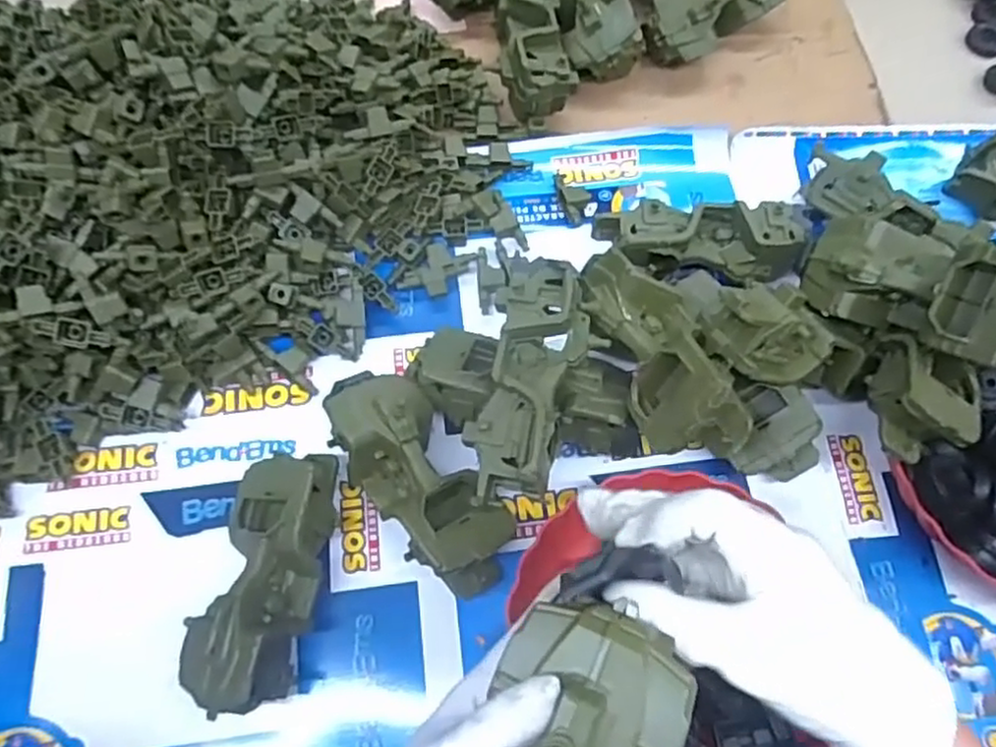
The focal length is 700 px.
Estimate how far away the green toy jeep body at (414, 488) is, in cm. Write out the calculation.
Edges: (345, 379), (492, 584)
True span ≈ 20.0 cm
Span in the image = √((492 - 345)² + (584 - 379)²) = 252 px
Distance from the camera = focal length × true span / span in the image = 700 × 20.0 / 252 = 55.6 cm
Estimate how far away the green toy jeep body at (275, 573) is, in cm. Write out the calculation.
Edges: (288, 455), (212, 718)
True span ≈ 20.5 cm
Span in the image = √((288 - 212)² + (718 - 455)²) = 274 px
Distance from the camera = focal length × true span / span in the image = 700 × 20.5 / 274 = 52.4 cm
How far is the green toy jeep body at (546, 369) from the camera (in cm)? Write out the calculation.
Edges: (539, 258), (539, 495)
True span ≈ 17.4 cm
Span in the image = 495 - 258 = 237 px
Distance from the camera = focal length × true span / span in the image = 700 × 17.4 / 237 = 51.4 cm
